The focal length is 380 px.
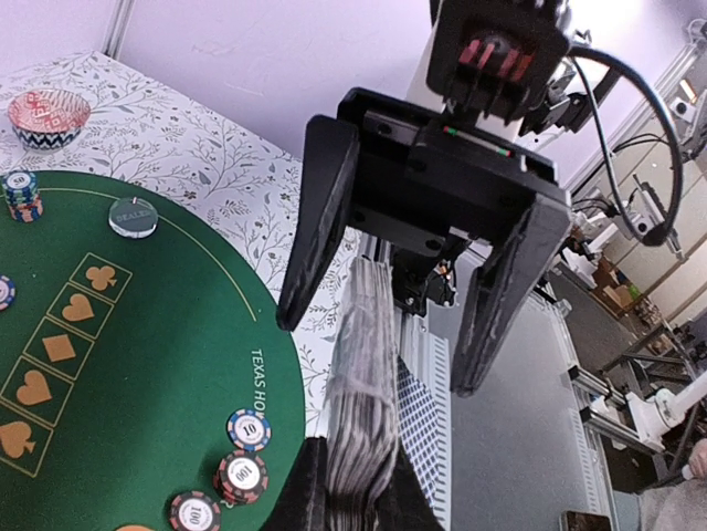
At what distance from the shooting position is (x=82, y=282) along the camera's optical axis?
30.3 centimetres

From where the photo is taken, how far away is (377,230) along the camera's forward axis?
18.7 centimetres

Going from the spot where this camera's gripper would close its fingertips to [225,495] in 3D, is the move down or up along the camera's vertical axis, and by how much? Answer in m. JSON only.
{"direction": "down", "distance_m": 0.126}

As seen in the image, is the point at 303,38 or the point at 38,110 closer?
the point at 38,110

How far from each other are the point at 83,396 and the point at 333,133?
0.283 m

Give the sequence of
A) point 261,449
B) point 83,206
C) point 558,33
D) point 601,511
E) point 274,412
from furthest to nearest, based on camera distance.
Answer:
point 601,511 → point 83,206 → point 274,412 → point 261,449 → point 558,33

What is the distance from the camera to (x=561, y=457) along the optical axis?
1.649 feet

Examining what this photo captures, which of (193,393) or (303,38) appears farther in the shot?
(303,38)

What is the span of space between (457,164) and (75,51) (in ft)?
2.742

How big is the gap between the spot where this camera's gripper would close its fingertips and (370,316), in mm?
38

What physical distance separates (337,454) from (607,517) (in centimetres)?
69.8

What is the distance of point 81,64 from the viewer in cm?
53.5

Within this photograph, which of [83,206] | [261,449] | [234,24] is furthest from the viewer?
[234,24]

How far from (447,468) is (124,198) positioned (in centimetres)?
49.8

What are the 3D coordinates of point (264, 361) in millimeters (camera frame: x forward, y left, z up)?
(367, 87, -102)

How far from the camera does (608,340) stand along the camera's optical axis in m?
3.659

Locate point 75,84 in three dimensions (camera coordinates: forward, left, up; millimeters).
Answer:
(490, 484, 310)

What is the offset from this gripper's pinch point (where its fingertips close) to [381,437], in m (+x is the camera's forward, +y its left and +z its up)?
(-0.026, -0.006, 0.018)

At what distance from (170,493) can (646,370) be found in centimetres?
389.7

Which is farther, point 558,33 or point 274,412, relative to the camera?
point 274,412

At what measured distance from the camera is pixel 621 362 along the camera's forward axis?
2.957 m

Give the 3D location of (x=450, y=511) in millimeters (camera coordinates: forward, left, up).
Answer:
(342, -110, -276)

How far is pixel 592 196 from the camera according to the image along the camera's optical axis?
739mm

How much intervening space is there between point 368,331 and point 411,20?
66.8cm

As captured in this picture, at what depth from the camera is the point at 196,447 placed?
0.882 ft

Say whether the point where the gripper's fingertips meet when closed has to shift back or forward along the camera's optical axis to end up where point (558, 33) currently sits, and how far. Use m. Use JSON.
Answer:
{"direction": "back", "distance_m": 0.021}

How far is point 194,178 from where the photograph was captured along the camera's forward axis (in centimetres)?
50.3
